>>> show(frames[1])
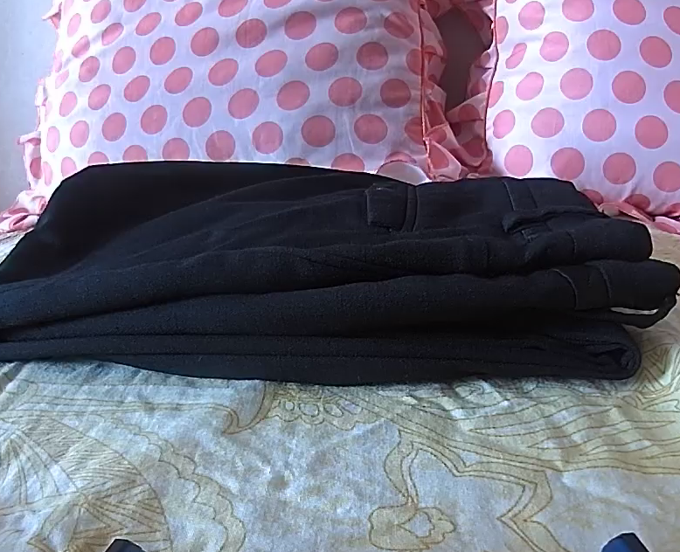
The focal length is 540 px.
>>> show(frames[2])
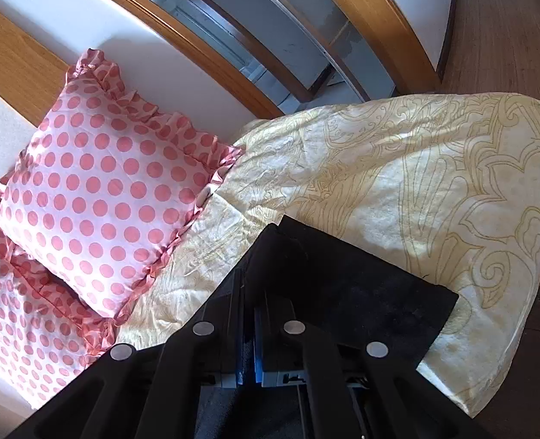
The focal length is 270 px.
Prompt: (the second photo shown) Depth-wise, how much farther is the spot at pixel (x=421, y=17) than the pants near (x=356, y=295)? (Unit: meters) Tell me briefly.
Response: The gap is 0.815 meters.

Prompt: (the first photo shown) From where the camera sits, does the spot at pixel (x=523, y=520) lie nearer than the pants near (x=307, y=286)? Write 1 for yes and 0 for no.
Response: 1

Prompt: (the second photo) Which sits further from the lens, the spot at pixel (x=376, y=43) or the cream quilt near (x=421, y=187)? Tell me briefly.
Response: The spot at pixel (x=376, y=43) is the farther one.

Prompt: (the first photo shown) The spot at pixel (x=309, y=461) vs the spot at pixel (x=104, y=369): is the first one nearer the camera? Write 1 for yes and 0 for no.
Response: 1

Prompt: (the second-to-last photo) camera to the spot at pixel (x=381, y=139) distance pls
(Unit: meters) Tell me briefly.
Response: About 0.456 meters from the camera.

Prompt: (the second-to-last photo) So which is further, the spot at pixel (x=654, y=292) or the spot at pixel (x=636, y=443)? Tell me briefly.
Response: The spot at pixel (x=654, y=292) sits farther back.

